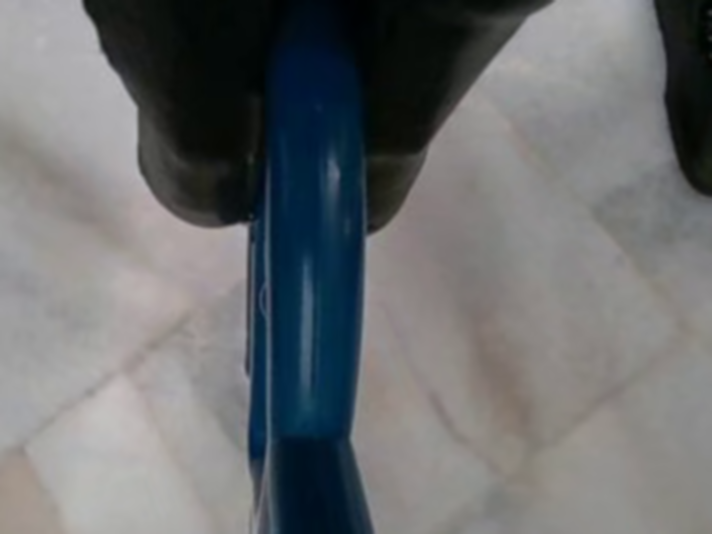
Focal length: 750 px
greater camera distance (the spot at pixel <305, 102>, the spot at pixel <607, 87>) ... spot at pixel <607, 87>
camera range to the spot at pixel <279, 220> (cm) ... 6.5
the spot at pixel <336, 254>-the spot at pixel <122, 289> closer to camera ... spot at pixel <336, 254>
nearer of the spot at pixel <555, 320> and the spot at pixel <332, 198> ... spot at pixel <332, 198>
